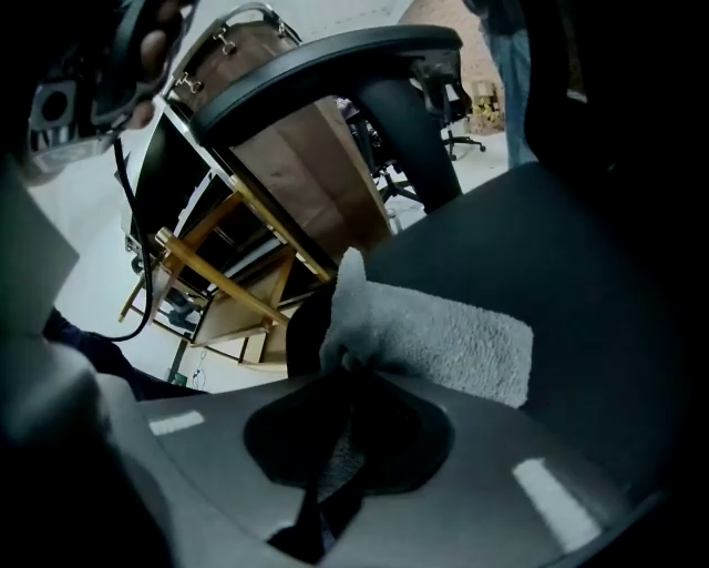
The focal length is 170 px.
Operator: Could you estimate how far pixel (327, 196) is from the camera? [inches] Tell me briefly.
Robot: The picture puts pixel (327, 196) at a depth of 17.6 in.
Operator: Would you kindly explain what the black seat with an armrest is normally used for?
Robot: It is normally used for sitting on, often at a desk.
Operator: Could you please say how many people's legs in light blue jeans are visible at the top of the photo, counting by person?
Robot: One person's
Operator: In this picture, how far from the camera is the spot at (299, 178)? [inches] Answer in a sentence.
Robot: From the viewpoint of this photo, the spot at (299, 178) is 15.5 in away.
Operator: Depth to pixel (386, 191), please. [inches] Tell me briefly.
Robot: The camera sees pixel (386, 191) at a depth of 46.0 in.
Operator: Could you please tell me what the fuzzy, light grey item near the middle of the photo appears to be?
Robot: A towel or cloth
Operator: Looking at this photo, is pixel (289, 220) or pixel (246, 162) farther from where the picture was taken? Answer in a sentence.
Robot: Between pixel (289, 220) and pixel (246, 162), the object deeper in the scene is pixel (289, 220).
